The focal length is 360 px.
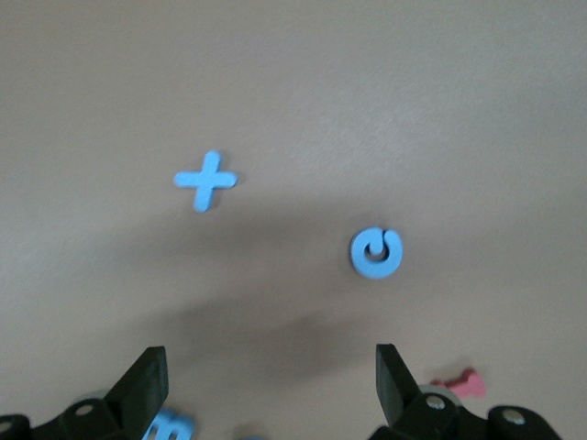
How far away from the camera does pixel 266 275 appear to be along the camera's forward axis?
0.234 metres

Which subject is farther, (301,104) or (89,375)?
(89,375)

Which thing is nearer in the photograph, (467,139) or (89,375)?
(467,139)

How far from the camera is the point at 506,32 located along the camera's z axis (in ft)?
0.700

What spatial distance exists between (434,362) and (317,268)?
0.335 feet

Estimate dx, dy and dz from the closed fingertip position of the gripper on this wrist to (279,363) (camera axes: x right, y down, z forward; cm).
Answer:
(0.0, 3.7, 7.6)

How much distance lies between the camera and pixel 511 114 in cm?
21.9

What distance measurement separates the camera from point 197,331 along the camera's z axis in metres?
0.239

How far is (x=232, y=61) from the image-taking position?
219 mm

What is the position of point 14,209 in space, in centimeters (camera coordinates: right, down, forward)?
(-18.6, -0.8, 23.2)

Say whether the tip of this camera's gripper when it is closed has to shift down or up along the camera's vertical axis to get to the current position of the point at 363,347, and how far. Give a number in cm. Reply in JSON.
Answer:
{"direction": "down", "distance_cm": 2.5}

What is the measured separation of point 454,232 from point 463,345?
0.252ft

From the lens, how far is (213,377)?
9.54 inches

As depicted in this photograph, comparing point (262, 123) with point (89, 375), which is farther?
point (89, 375)

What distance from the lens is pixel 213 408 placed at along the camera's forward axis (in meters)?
0.245

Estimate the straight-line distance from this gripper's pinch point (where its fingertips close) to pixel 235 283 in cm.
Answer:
7.9

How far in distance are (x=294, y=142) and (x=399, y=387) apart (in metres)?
0.154

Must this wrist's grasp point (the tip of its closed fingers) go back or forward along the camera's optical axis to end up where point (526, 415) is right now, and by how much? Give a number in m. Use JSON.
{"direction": "back", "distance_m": 0.070}

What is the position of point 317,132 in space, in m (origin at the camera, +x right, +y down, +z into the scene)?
(0.014, -0.056, 0.223)

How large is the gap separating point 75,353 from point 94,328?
0.023m

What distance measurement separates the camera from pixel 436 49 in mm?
215

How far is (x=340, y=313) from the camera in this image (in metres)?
0.235

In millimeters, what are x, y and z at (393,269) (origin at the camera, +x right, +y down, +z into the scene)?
(63, 31, 226)

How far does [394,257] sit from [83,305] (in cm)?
21.0

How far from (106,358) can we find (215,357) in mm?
76
